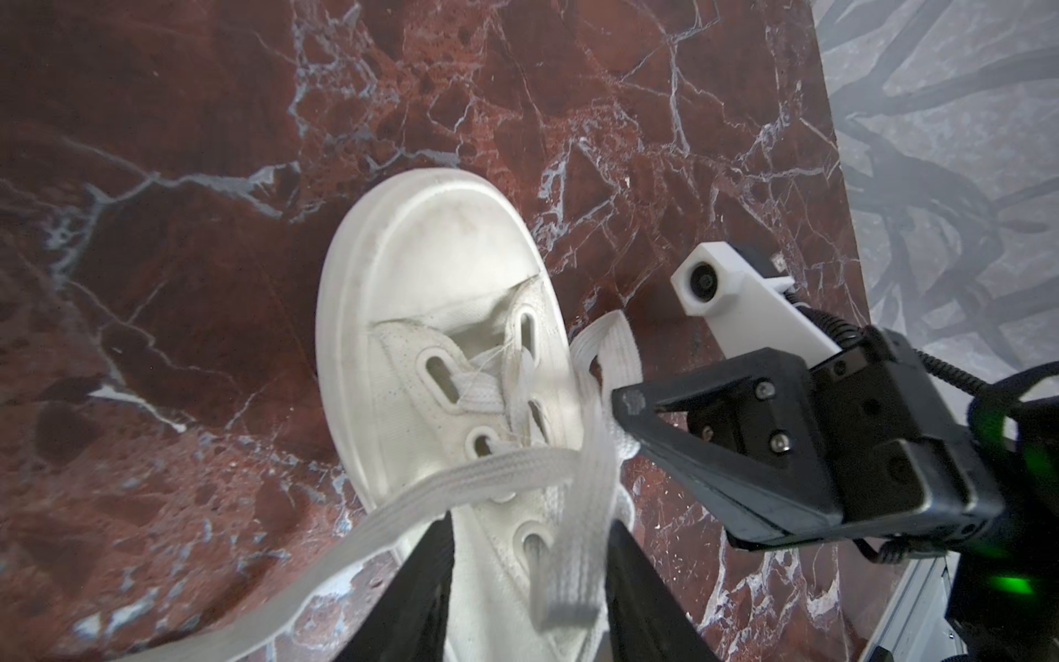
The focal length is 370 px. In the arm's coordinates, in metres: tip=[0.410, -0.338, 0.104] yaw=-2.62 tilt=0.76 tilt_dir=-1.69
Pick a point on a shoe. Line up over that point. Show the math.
Shoe: pixel (472, 423)
Where the gripper would land: (482, 512)
Error right in the picture ~ -0.001 m
Error up in the picture ~ 0.025 m
Picture right, in the arm's axes = (cos(yaw), sin(yaw)) = (cos(-2.62), sin(-2.62)) = (-0.867, -0.498)
Picture up, in the arm's axes = (-sin(yaw), cos(yaw)) = (0.498, -0.867)
Move = error right * picture right + error up * picture up = -0.001 * (-0.867, -0.498) + 0.025 * (0.498, -0.867) = (0.013, -0.021) m
New position = tip + move = (0.410, -0.338) + (0.013, -0.021) = (0.423, -0.359) m
Distance to move = sqrt(0.013**2 + (-0.021)**2) = 0.025 m
Already lined up (within 0.02 m)? 0.025 >= 0.02, so no
